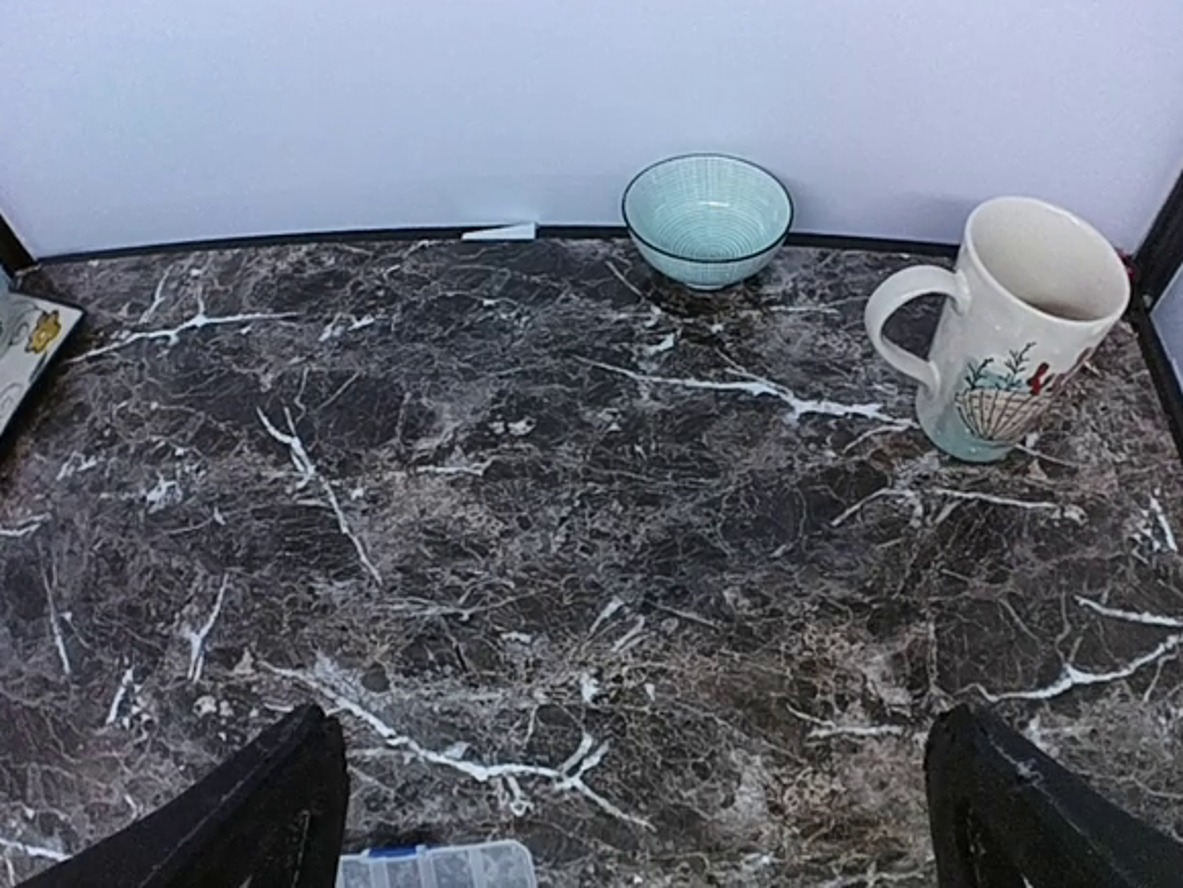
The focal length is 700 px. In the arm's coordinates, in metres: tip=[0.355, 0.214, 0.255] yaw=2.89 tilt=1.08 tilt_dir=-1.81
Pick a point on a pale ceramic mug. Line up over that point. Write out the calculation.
Pale ceramic mug: pixel (986, 378)
Where the gripper would land: (651, 817)
Offset right in the image ≈ 0.176 m
Offset up in the image ≈ 0.190 m
Image right, in the arm's axes = (cos(yaw), sin(yaw)) = (cos(2.89), sin(2.89)) = (-0.969, 0.249)
Image up, in the arm's axes = (-sin(yaw), cos(yaw)) = (-0.249, -0.969)
Move = offset right * image right + offset up * image up = 0.176 * (-0.969, 0.249) + 0.190 * (-0.249, -0.969) = (-0.218, -0.140) m
Target = tip + move = (0.355, 0.214) + (-0.218, -0.140) = (0.137, 0.074) m
Length of the move = sqrt((-0.218)^2 + (-0.140)^2) = 0.259 m
Already lined up (within 0.02 m)? 0.259 >= 0.02, so no
